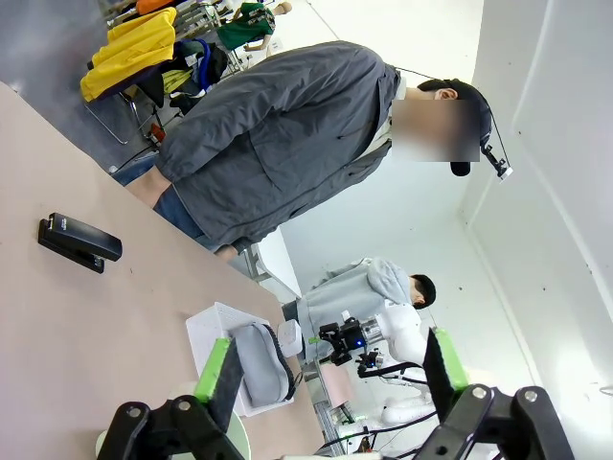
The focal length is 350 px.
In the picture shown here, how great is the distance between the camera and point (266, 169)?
0.793 m

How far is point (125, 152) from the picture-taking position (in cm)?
208.6

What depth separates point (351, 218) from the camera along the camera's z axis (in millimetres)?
3292

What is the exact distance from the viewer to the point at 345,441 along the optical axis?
183.6cm

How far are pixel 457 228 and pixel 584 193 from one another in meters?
2.034

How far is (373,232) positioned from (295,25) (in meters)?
2.138

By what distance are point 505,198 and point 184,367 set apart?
2.773m

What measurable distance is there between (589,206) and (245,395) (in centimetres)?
202.8

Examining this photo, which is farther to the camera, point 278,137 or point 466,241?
point 466,241

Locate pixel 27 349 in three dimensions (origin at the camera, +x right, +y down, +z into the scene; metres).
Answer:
(-0.283, 0.115, 0.255)

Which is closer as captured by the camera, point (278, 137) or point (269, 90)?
point (269, 90)

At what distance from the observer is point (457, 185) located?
125.22 inches

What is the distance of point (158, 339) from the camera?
1.650 feet

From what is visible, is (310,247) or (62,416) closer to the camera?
(62,416)

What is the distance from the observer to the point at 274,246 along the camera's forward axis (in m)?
1.692

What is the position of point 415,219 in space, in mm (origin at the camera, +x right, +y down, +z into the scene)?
(1127, -162, 3497)

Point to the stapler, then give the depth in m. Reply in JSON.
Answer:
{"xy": [79, 242], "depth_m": 0.356}

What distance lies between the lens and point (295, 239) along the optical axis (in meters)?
3.358
